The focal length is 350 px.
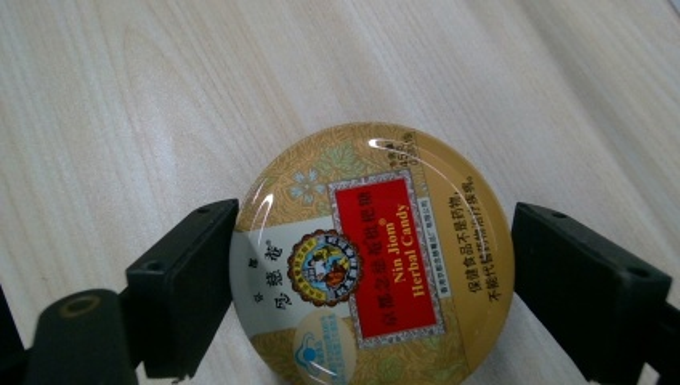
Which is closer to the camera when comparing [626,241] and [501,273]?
[501,273]

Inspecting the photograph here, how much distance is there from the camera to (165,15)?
118 mm

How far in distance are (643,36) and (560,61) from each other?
0.030 metres

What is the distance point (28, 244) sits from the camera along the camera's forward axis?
0.354 ft

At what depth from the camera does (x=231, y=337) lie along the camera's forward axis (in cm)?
10.3

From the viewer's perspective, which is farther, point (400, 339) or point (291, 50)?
point (291, 50)

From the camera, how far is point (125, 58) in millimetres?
116

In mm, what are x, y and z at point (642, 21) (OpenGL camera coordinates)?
(103, 58, -117)

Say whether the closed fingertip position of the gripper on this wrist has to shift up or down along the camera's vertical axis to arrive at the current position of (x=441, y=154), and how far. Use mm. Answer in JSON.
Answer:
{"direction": "up", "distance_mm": 18}

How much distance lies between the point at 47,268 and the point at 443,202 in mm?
119

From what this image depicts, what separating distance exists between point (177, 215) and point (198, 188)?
11mm

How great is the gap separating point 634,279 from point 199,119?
0.116m

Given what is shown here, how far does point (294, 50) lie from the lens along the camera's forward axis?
11.7cm

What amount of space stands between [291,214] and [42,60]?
10.6 centimetres

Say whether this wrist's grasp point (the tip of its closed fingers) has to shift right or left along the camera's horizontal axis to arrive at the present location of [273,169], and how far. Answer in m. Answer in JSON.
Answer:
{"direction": "left", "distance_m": 0.025}

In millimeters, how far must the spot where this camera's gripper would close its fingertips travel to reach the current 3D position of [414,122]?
35

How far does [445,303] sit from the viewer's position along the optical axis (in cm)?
8.1

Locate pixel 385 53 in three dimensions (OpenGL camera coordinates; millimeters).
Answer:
(16, 47, -116)

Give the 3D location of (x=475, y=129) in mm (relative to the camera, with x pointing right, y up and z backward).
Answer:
(44, 21, -113)

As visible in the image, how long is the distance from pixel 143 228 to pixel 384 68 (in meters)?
0.093

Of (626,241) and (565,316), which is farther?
(626,241)

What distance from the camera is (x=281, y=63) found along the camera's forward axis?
116 millimetres

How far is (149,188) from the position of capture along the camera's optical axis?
0.361 ft

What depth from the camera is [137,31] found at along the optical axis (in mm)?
118

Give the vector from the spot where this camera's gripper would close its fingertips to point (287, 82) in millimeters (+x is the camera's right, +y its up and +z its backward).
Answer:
(-26, 45, -3)
